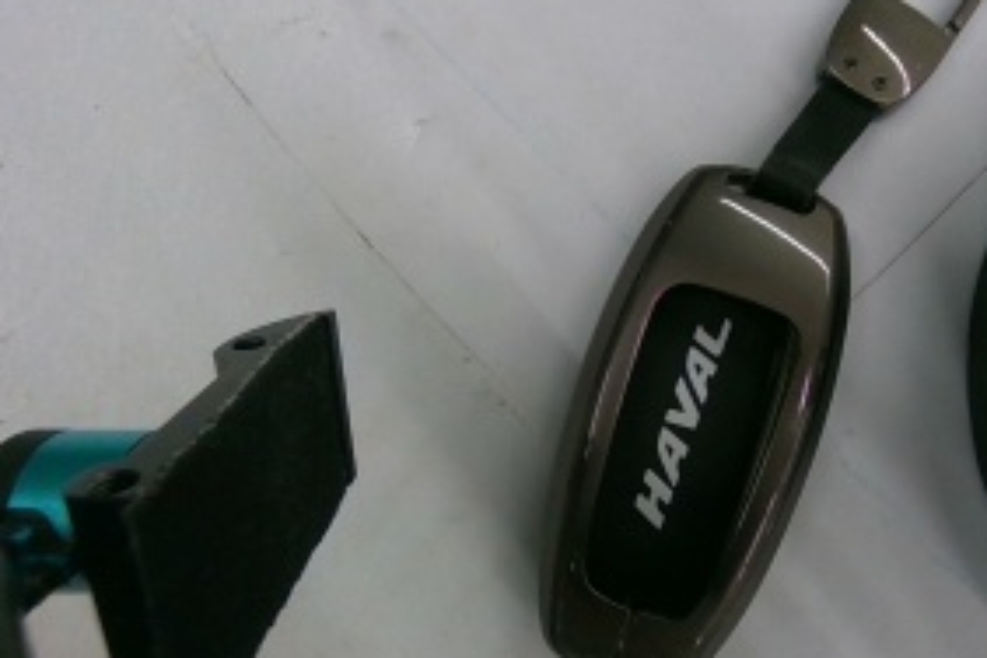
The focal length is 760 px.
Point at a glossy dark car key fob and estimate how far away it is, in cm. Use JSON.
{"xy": [712, 358], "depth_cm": 13.0}
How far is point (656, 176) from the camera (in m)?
0.147
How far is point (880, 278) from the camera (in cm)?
14.3
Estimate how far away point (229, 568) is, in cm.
7.0
